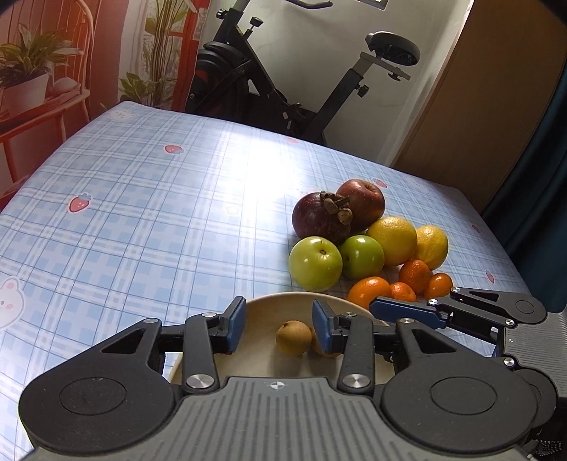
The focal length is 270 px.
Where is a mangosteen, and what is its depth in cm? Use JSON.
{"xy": [321, 217], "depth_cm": 24.4}
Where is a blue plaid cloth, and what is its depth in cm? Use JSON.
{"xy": [141, 220], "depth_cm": 23.6}
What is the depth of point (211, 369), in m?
0.066
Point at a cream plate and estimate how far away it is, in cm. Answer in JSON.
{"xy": [262, 311], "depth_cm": 18.3}
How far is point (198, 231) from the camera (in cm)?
25.0
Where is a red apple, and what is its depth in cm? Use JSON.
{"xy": [365, 201], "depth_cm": 28.0}
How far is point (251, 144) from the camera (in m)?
0.407
